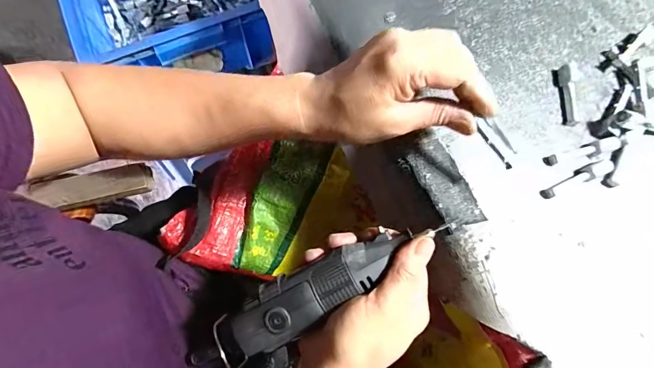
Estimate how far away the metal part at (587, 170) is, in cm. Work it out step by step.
Edge pixels: (539, 194), (612, 163)
Actual span ≈ 6.7 cm
Span in the image = √((612 − 539)² + (194 − 163)²) = 79 px
Focal length ≈ 360 px
Depth = focal length × actual span ÷ span in the image = 360 × 6.7 ÷ 79 = 30.5 cm
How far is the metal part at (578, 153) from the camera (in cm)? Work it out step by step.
Edge pixels: (546, 165), (621, 140)
Actual span ≈ 6.8 cm
Span in the image = √((621 − 546)² + (165 − 140)²) = 79 px
Depth = focal length × actual span ÷ span in the image = 360 × 6.8 ÷ 79 = 31.0 cm
